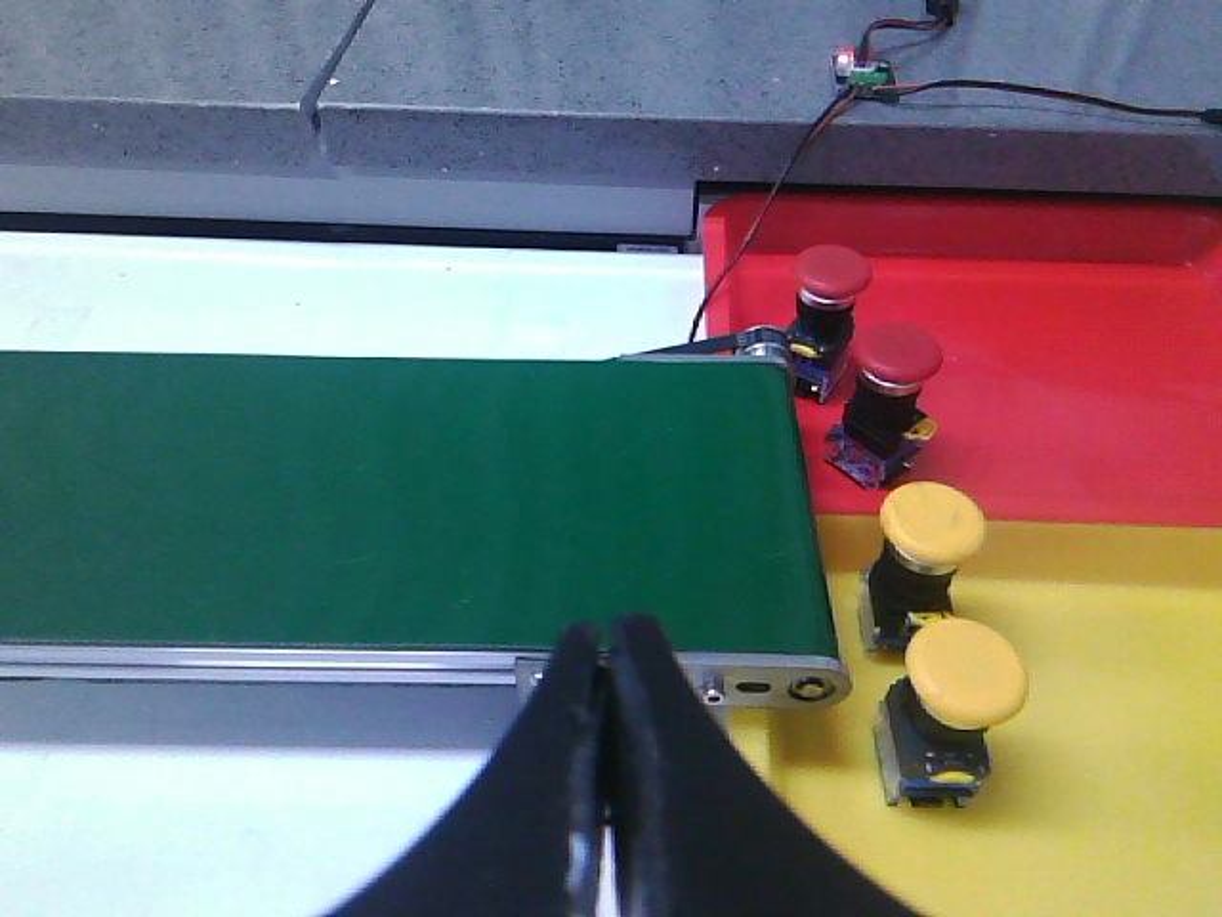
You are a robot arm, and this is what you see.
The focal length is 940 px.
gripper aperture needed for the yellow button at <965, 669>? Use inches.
Maybe 1.4 inches.
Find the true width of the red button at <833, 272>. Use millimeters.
Maybe 35 millimeters.
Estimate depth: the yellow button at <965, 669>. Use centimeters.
30.3 centimeters from the camera.
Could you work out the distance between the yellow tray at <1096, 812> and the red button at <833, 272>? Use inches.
9.9 inches
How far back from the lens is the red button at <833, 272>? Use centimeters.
It's about 45.5 centimeters away.
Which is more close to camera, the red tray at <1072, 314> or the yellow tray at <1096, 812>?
Looks like the yellow tray.
